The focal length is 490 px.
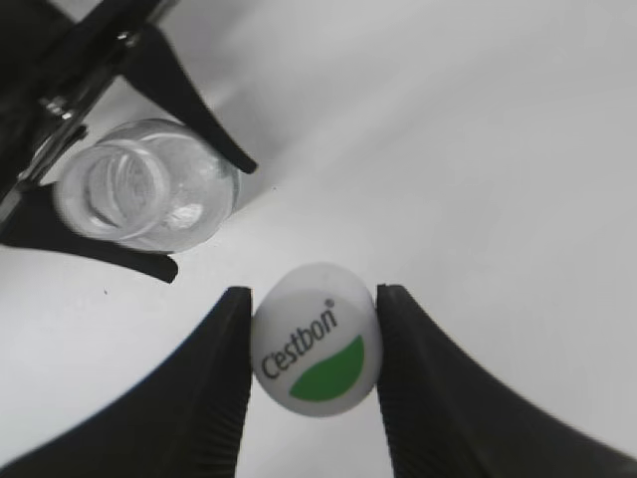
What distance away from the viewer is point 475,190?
33.6cm

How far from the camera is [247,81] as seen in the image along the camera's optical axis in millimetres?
318

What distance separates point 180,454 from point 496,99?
324mm

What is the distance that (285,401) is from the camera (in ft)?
0.36

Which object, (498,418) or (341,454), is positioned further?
(341,454)

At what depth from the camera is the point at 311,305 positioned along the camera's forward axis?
10.6 cm

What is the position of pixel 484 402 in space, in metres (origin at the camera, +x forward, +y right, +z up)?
(0.072, 0.024, -0.026)

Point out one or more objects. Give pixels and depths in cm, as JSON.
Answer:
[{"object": "bottle", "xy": [149, 194], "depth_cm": 15.2}, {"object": "white cap", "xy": [317, 340], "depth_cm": 10.6}]

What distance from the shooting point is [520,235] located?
0.34 m

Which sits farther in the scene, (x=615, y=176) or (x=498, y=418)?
(x=615, y=176)

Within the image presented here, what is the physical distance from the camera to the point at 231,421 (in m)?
0.09

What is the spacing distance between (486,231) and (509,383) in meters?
0.11

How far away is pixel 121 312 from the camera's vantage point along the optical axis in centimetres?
32.5

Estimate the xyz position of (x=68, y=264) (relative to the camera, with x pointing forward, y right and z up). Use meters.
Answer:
(0.319, -0.164, -0.028)

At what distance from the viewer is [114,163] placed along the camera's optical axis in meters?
0.15

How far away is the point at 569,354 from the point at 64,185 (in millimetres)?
342

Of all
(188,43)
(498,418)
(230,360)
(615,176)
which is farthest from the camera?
(615,176)

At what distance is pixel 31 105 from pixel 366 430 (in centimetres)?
28.6
